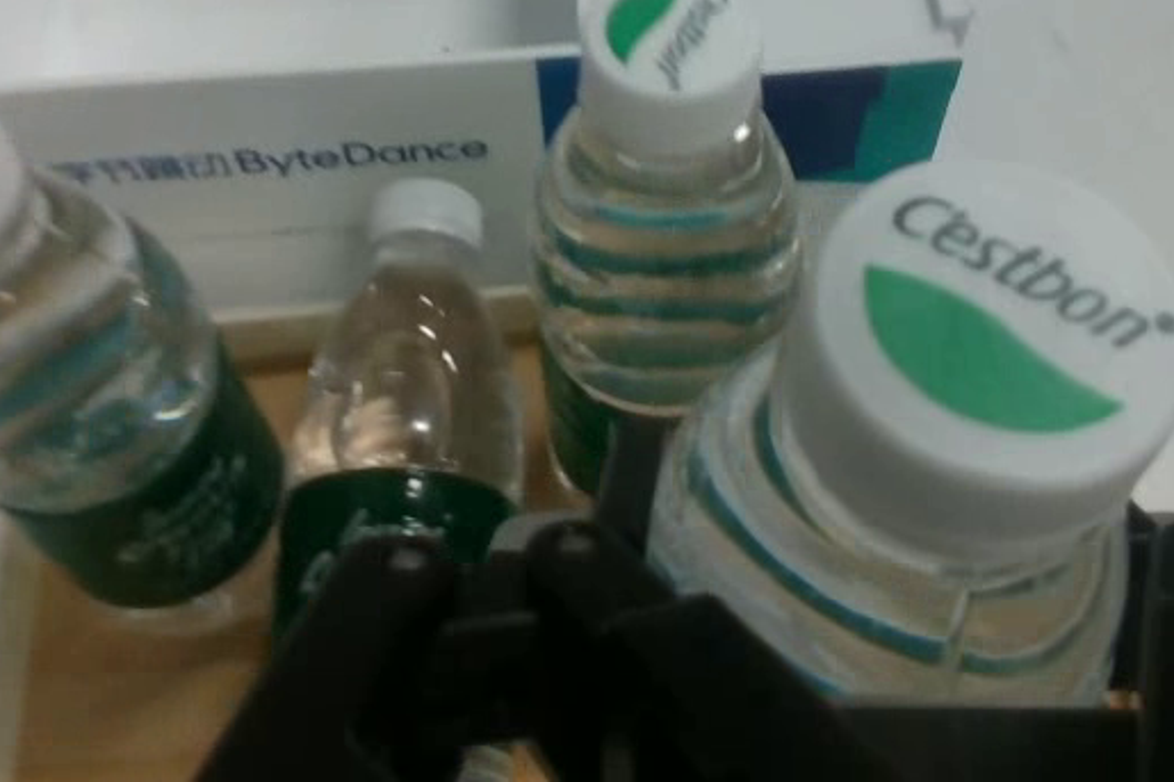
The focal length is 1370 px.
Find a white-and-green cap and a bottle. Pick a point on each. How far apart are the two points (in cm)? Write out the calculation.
White-and-green cap: pixel (673, 46), depth ≈ 25.8 cm
Bottle: pixel (669, 251), depth ≈ 27.7 cm
Gap across the image ≈ 3.9 cm
Depth gap = 27.7 − 25.8 = 1.9 cm
Total distance = √(gap across the image² + depth gap²) = √(3.9² + 1.9²) = 4.3 cm
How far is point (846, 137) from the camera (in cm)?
39.5
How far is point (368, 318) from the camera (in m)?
0.359
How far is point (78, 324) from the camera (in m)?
0.262
